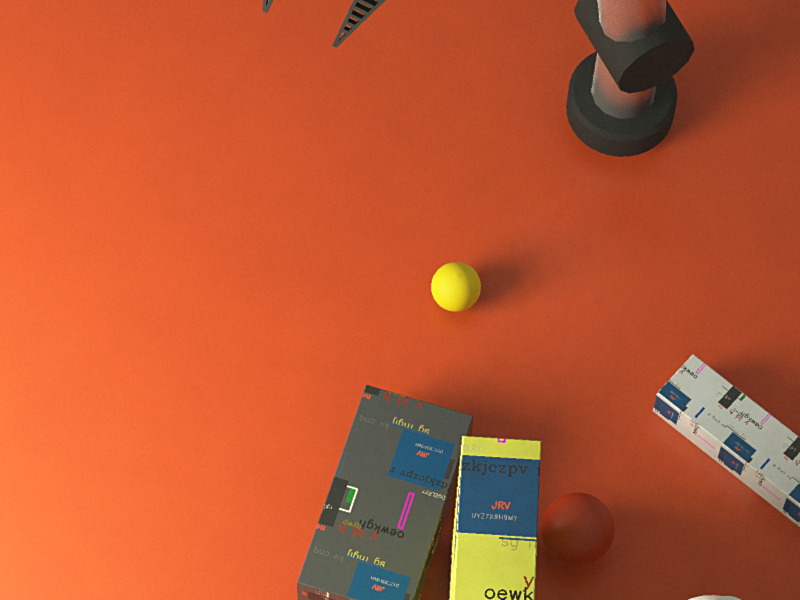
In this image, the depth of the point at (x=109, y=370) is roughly 231cm.
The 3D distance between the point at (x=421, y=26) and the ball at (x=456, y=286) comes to 27cm.
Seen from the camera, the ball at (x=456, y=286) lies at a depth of 231cm.
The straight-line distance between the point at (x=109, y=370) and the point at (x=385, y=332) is 22cm.
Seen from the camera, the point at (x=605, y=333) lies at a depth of 233cm.
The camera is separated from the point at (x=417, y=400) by 224cm.
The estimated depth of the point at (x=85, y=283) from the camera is 235cm.
